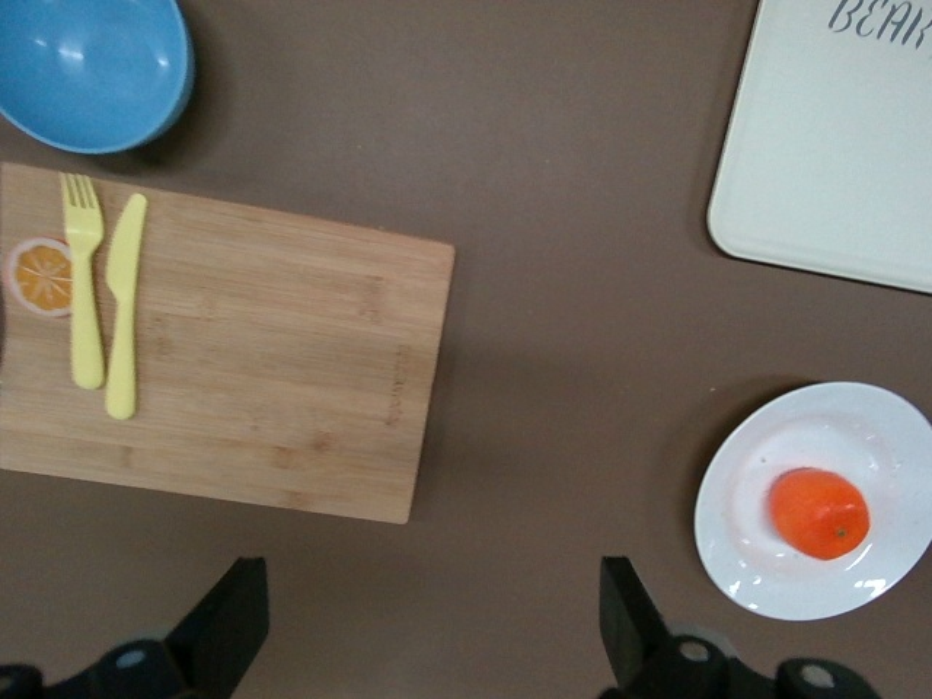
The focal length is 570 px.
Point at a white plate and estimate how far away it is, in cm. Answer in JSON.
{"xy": [855, 430], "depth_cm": 49.0}
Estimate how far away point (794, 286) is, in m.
0.468
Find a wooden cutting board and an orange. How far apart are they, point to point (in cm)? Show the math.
Wooden cutting board: at (289, 328), depth ≈ 43.5 cm
Orange: at (820, 516), depth ≈ 45.2 cm
Gap in the image plane ≈ 44.9 cm
Depth gap = 45.2 - 43.5 = 1.7 cm
Total distance = √(gap in the image plane² + depth gap²) = √(44.9² + 1.7²) = 44.9 cm
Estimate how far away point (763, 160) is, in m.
0.442
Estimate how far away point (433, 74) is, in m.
0.414
